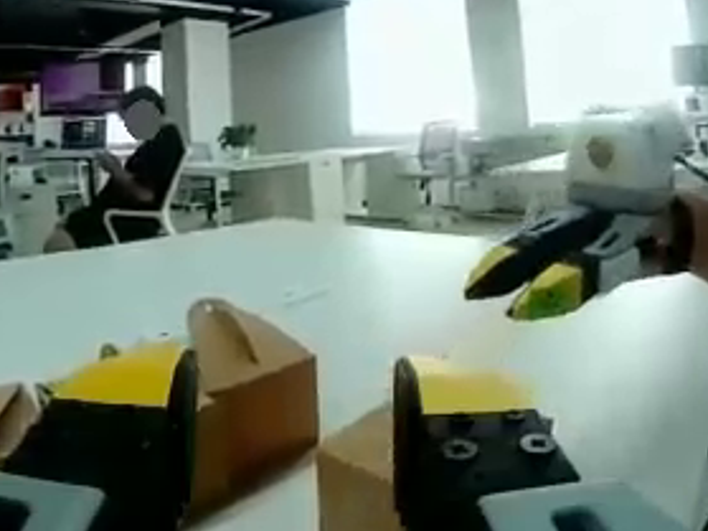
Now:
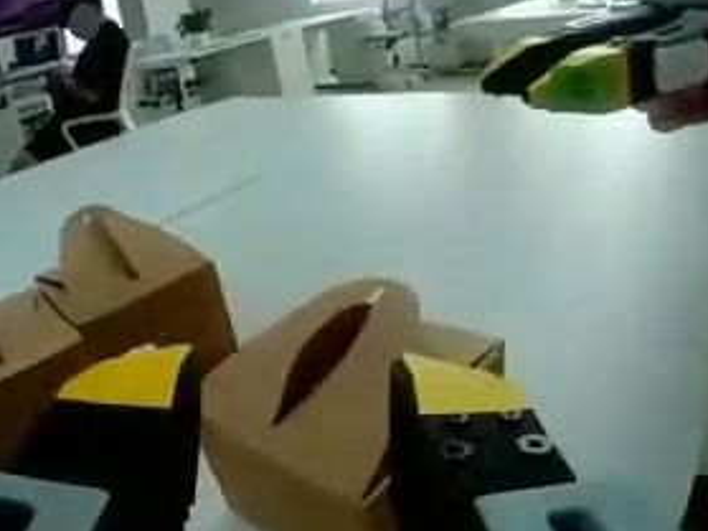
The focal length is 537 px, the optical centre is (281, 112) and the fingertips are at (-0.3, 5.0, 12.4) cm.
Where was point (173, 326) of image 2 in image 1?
[278, 405]
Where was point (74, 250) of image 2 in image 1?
[204, 331]
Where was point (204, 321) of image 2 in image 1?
[302, 404]
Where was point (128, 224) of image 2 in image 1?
[247, 317]
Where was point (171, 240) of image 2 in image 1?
[282, 335]
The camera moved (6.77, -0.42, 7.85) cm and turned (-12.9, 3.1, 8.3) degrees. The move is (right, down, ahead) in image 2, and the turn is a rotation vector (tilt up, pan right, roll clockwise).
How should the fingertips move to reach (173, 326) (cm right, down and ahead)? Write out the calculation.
In image 1: (278, 405)
Lens distortion: too large to triangulate
Estimated depth ≈ 30.4 cm
Right of the camera ≈ -6.5 cm
Down from the camera ≈ 13.0 cm
From the fingertips = (right, down, depth) - fingertips = (-6.5, 13.0, 30.4) - (-0.3, 5.0, 12.4) = (-6.2, 8.0, 18.0) cm
Would the fingertips close on that exact spot? no
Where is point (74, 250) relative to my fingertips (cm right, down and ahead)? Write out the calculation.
In image 1: (204, 331)
Lens distortion: too large to triangulate
Estimated depth ≈ 31.4 cm
Right of the camera ≈ -13.0 cm
Down from the camera ≈ 8.7 cm
From the fingertips = (right, down, depth) - fingertips = (-13.0, 8.7, 31.4) - (-0.3, 5.0, 12.4) = (-12.7, 3.7, 19.0) cm
Would the fingertips close on that exact spot? no
